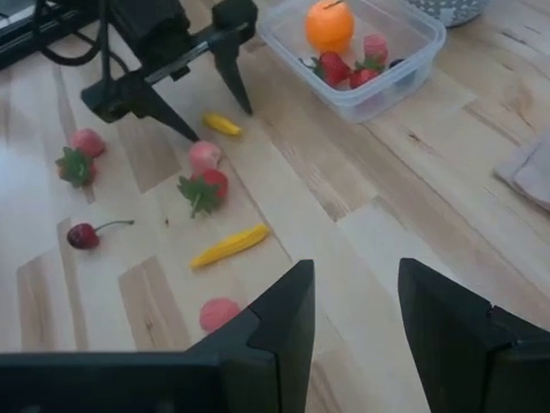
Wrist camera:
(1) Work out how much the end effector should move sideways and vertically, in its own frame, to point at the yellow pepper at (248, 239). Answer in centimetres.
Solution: 7.0 cm to the left; 7.2 cm down.
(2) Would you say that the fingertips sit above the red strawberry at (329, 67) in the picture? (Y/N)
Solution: N.
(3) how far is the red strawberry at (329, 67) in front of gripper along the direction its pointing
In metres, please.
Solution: 0.289 m.
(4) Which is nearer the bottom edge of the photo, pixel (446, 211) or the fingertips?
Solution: The fingertips.
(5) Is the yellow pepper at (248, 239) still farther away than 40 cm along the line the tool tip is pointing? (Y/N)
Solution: N.
